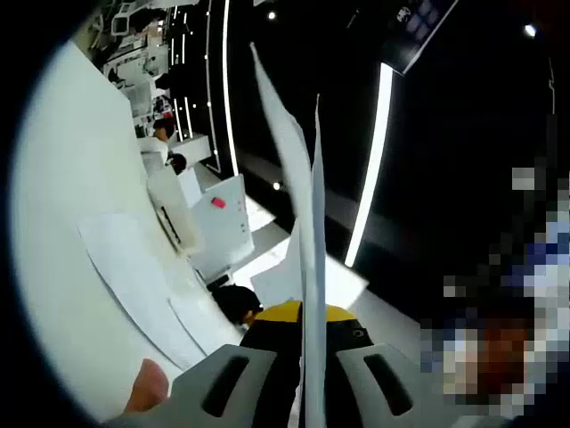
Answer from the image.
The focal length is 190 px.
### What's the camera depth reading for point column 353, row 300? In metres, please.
around 2.79 m

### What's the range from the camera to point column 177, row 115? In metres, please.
around 5.52 m

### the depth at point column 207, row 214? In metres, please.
around 1.24 m

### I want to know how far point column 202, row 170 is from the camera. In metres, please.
around 5.59 m

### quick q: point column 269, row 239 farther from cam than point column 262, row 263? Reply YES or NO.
YES

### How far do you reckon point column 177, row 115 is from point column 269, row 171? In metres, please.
around 5.48 m

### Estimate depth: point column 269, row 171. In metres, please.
around 3.92 m

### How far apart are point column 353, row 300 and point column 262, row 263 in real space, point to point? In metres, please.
around 1.75 m

